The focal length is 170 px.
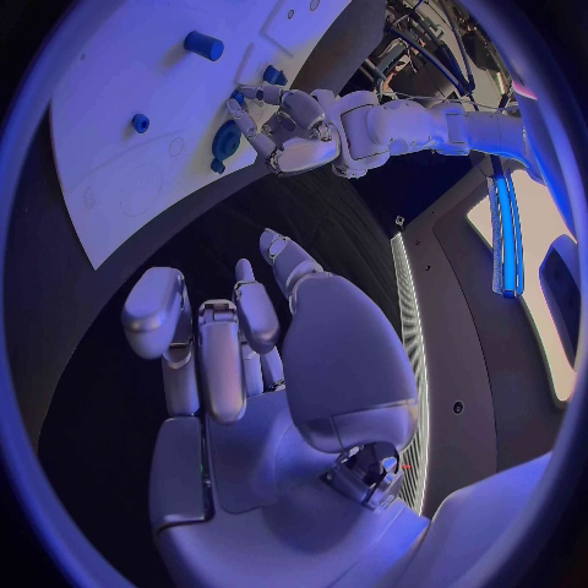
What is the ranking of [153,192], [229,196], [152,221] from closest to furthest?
[153,192], [152,221], [229,196]

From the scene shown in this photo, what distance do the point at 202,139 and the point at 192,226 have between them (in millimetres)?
185

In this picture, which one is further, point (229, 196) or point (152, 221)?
point (229, 196)

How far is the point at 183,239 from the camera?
1.017ft

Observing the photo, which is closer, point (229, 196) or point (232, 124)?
point (232, 124)

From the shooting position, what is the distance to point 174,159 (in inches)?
6.33

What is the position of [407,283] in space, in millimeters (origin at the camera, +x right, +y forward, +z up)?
(1951, 2306, 118)

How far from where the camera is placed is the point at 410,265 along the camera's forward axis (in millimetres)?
2309

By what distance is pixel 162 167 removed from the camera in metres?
0.150

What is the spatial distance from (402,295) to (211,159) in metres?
2.853

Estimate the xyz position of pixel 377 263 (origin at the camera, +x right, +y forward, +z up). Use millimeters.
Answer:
(1160, 1958, 299)

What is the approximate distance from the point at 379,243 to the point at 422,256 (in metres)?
0.785

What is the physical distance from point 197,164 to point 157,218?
0.333 feet

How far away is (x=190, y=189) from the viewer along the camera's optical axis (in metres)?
0.231

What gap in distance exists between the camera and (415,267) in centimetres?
219.4

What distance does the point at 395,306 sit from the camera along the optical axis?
208.7 cm

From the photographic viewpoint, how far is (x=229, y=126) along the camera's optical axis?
0.198 metres

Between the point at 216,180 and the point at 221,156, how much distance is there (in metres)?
0.123

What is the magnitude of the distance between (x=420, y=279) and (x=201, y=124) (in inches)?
112.67

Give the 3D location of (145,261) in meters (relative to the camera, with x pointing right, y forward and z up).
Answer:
(-0.265, 0.231, 0.046)

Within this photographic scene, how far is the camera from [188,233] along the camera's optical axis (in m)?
0.317

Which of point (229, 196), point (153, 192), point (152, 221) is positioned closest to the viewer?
point (153, 192)
